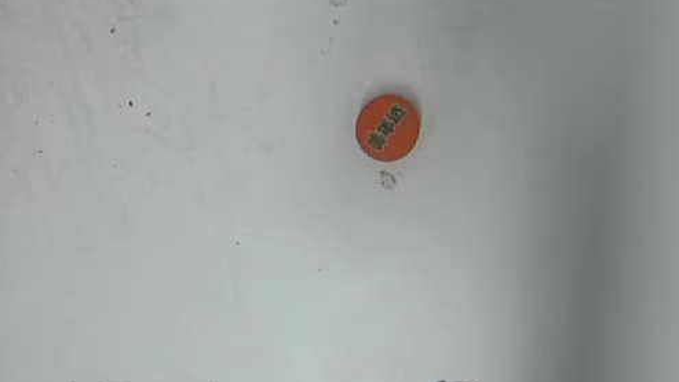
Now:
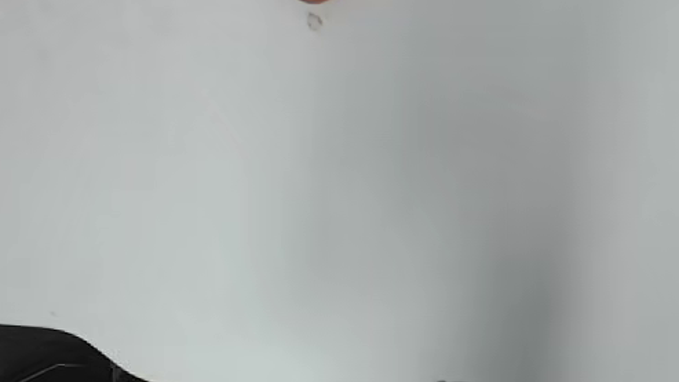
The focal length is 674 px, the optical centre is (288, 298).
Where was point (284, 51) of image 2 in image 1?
[357, 209]
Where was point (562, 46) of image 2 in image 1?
[648, 204]
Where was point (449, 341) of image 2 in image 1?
out of view
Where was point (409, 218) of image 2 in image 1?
[485, 370]
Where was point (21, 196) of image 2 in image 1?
[108, 344]
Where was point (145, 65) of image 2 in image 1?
[220, 222]
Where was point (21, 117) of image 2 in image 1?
[103, 271]
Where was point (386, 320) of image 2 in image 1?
out of view
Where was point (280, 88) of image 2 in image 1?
[354, 245]
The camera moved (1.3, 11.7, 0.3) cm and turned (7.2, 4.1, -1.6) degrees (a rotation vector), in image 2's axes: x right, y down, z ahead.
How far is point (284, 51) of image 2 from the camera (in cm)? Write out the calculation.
In image 1: (357, 209)
Lens distortion: small
Without the rotation = (357, 209) rotated by (-7.2, -4.1, 1.6) degrees = (309, 296)
Disparity in y = 296 − 51 = 245 px
Pixels from centre = 296 − 298 = -2 px
Depth = (focal length × move down − pixels from centre × move ahead) ÷ disparity = (674 × 11.7 − (-2) × 0.3) ÷ 245 = (7885.8 − (-0.6)) ÷ 245 = 7886.4 ÷ 245 = 32.2 cm
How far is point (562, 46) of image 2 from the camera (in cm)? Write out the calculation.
In image 1: (648, 204)
Lens distortion: small
Without the rotation = (648, 204) rotated by (-7.2, -4.1, 1.6) degrees = (587, 300)
Disparity in y = 300 − 46 = 254 px
Pixels from centre = 300 − 298 = 2 px
Depth = (focal length × move down − pixels from centre × move ahead) ÷ disparity = (674 × 11.7 − 2 × 0.3) ÷ 254 = (7885.8 − 0.6) ÷ 254 = 7885.2 ÷ 254 = 31.0 cm
